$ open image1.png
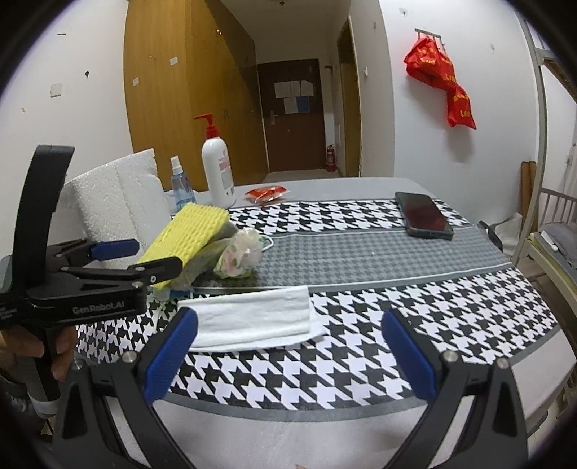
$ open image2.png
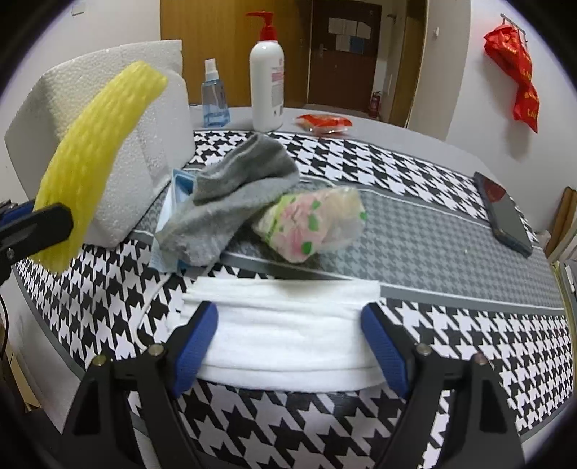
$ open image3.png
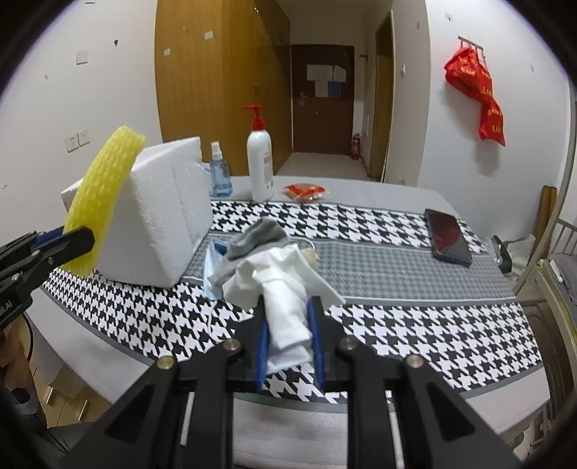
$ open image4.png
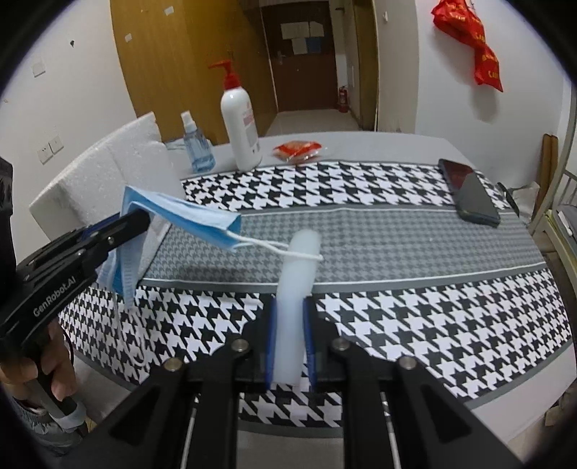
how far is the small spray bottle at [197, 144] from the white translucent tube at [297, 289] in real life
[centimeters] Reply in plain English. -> The direct distance between the white translucent tube at [297, 289] and the small spray bottle at [197, 144] works out to 36.9 cm.
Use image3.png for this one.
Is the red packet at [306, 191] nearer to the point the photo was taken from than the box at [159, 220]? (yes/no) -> no
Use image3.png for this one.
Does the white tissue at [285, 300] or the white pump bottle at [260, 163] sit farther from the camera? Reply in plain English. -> Between the white tissue at [285, 300] and the white pump bottle at [260, 163], the more distant from the lens is the white pump bottle.
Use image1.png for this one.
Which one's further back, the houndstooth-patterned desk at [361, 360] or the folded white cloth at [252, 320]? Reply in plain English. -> Depth comparison of the houndstooth-patterned desk at [361, 360] and the folded white cloth at [252, 320]: the farther is the folded white cloth.
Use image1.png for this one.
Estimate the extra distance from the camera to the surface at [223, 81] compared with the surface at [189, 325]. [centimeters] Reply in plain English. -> The surface at [223, 81] is farther from the camera than the surface at [189, 325] by 153.1 cm.
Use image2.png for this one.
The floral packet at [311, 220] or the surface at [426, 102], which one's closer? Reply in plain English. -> Weighing the surface at [426, 102] against the floral packet at [311, 220] for camera distance, the nearer is the floral packet at [311, 220].
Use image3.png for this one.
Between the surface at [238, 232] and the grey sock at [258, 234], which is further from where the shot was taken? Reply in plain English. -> When the grey sock at [258, 234] and the surface at [238, 232] are compared by camera distance, the farther is the surface at [238, 232].
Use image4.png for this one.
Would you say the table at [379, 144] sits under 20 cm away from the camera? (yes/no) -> no
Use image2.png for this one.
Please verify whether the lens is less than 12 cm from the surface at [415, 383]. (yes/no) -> yes
